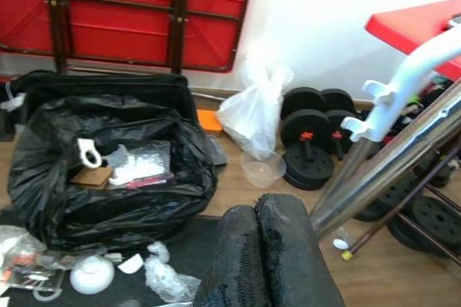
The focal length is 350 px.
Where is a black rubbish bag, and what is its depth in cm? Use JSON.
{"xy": [72, 217], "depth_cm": 79.0}
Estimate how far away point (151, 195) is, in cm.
84.2
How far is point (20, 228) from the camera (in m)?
0.85
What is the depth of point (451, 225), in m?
1.14
